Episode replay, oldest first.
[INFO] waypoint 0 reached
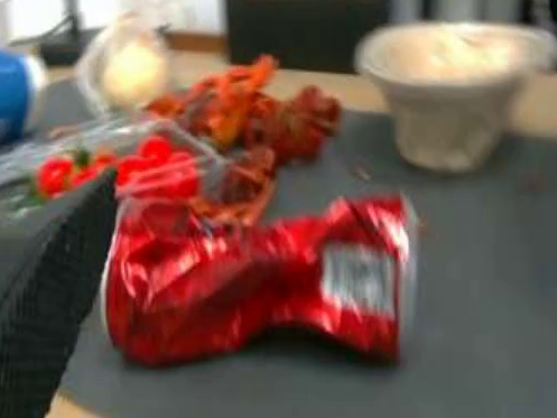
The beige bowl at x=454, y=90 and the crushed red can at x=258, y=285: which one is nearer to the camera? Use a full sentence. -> Of the two, the beige bowl at x=454, y=90 and the crushed red can at x=258, y=285, the one nearest the camera is the crushed red can.
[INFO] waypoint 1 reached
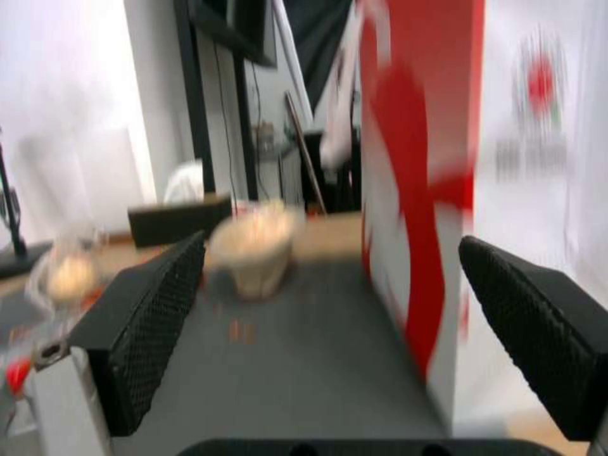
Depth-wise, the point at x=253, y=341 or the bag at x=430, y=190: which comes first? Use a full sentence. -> Comparing the point at x=253, y=341 with the bag at x=430, y=190, the nearer to the camera is the bag at x=430, y=190.
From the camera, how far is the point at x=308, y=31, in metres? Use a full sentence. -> The point at x=308, y=31 sits 1.286 m from the camera.
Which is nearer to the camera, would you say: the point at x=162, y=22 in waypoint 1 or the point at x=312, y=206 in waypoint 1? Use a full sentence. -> Between the point at x=162, y=22 in waypoint 1 and the point at x=312, y=206 in waypoint 1, the one closer to the camera is the point at x=162, y=22 in waypoint 1.
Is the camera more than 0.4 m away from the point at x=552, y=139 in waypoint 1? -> No.
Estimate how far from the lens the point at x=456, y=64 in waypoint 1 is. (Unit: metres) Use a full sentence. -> The point at x=456, y=64 in waypoint 1 lies at roughly 0.197 m from the camera.
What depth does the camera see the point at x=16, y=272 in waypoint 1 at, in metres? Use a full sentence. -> From the lens, the point at x=16, y=272 in waypoint 1 is about 0.707 m away.
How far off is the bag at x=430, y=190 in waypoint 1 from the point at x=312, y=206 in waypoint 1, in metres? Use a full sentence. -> distance from the point at x=312, y=206 in waypoint 1 to the bag at x=430, y=190 in waypoint 1 is roughly 2.704 m
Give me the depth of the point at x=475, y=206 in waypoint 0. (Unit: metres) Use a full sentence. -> The distance between the camera and the point at x=475, y=206 in waypoint 0 comes out to 0.381 m.
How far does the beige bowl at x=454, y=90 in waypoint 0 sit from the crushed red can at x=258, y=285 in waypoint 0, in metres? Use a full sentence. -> The crushed red can at x=258, y=285 in waypoint 0 and the beige bowl at x=454, y=90 in waypoint 0 sit about 0.201 m from each other.
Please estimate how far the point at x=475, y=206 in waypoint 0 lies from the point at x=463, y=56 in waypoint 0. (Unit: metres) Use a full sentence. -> The actual distance between the point at x=475, y=206 in waypoint 0 and the point at x=463, y=56 in waypoint 0 is close to 0.182 m.
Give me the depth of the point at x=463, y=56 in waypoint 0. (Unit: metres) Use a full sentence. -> From the look of it, the point at x=463, y=56 in waypoint 0 is 0.520 m from the camera.
